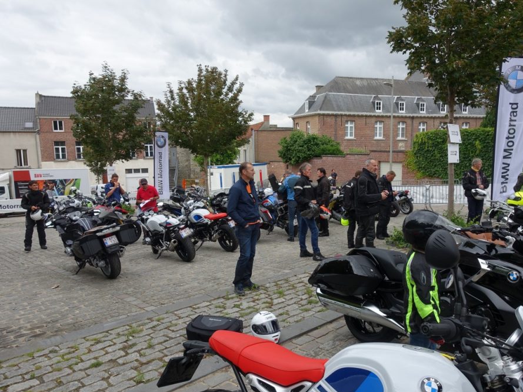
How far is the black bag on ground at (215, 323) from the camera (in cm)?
251.4
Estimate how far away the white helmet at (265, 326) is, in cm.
273.0
